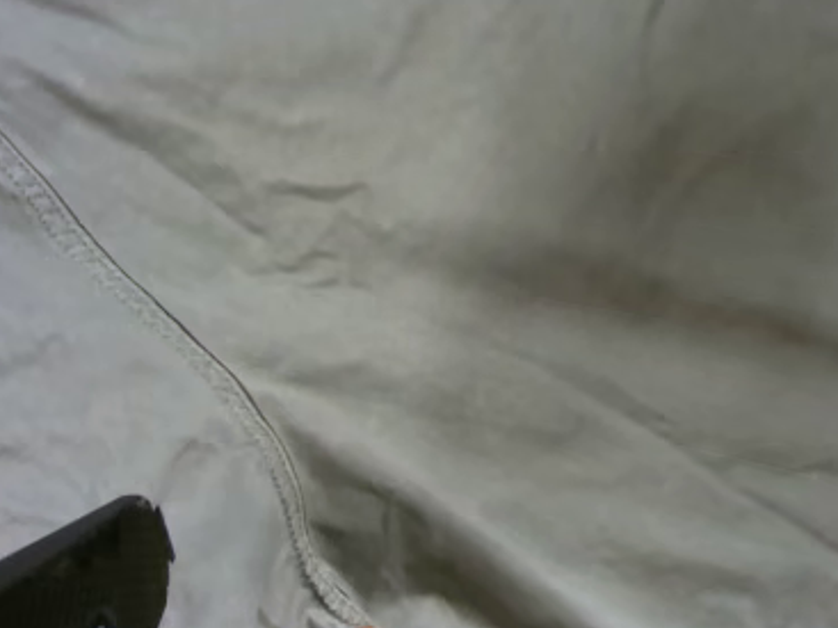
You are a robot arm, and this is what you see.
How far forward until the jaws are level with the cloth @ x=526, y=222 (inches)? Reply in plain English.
Counting only the direction the gripper points, the cloth @ x=526, y=222 is ahead of the jaw tips by 5.7 in.

